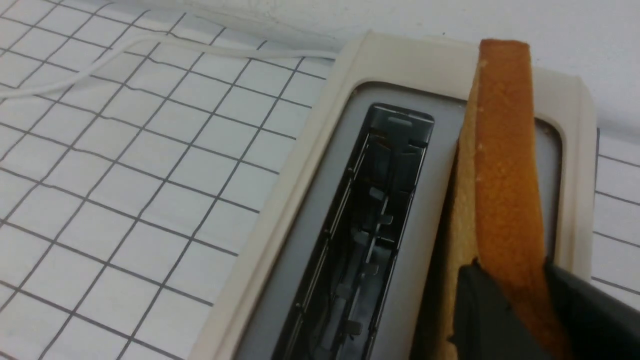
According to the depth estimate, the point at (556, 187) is 18 cm from the camera.
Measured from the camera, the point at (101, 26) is 50 cm away.
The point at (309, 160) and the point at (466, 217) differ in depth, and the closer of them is the point at (466, 217).
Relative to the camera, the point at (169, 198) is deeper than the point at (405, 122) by 17 cm.
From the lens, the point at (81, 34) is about 49 cm away.
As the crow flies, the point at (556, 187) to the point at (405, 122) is 7 cm.
